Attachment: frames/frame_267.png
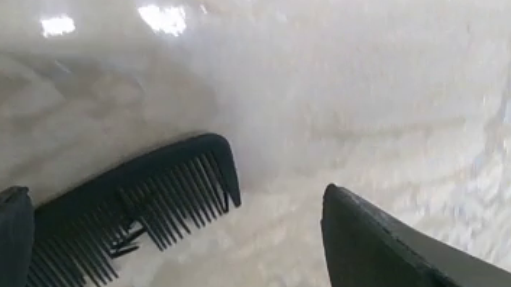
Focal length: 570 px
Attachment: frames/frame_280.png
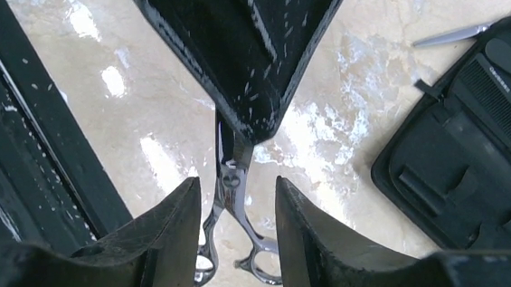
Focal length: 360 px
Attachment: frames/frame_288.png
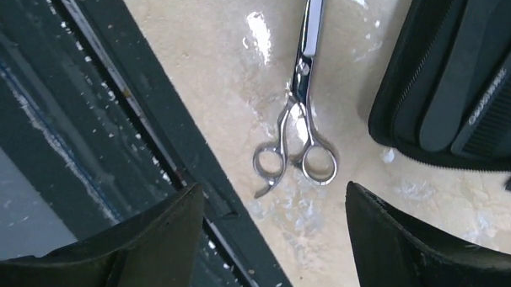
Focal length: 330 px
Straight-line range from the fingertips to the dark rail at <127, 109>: 13.2 centimeters.
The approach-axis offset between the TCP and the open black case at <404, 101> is 4.6 centimeters.
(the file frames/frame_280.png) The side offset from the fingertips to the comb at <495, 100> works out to 25.0 centimeters to the right.
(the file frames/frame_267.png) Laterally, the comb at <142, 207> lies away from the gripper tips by 1.0 centimeters to the left.
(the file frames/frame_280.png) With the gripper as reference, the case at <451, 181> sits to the right.
